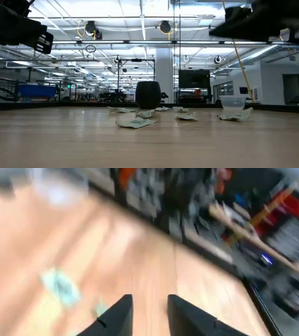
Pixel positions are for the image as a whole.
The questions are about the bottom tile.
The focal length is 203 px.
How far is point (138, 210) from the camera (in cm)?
61.6
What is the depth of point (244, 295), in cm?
62.9
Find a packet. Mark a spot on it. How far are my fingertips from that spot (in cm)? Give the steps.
Where the fingertips would meet: at (147, 301), depth ~ 10.9 cm
Packet: at (60, 286), depth ~ 28.5 cm
Forward = object depth - fingertip depth = 28.5 - 10.9 = 17.6 cm
Right of the fingertips ~ -10.4 cm
Down from the fingertips ~ 0.9 cm
Straight-line distance = sqrt(forward**2 + right**2 + down**2) = sqrt(17.6**2 + (-10.4)**2 + 0.9**2) = 20.5 cm
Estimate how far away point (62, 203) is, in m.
0.447
